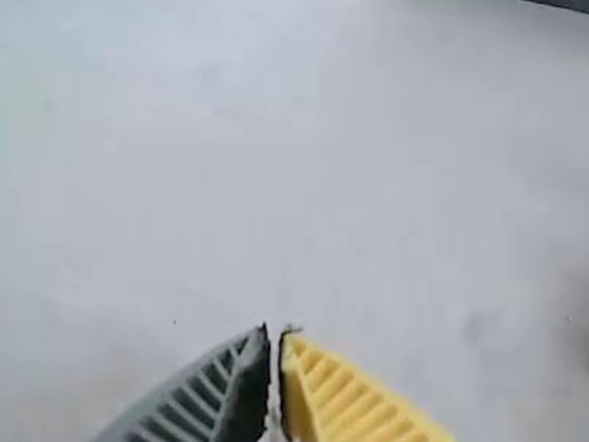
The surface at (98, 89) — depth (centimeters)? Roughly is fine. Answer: 29 cm
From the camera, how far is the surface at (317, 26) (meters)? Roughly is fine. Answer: 0.34 m
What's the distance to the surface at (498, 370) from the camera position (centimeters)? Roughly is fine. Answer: 21 cm
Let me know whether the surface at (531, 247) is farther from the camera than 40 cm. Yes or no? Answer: no
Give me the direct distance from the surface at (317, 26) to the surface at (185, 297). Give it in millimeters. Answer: 175 mm
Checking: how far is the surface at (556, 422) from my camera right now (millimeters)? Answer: 204 mm
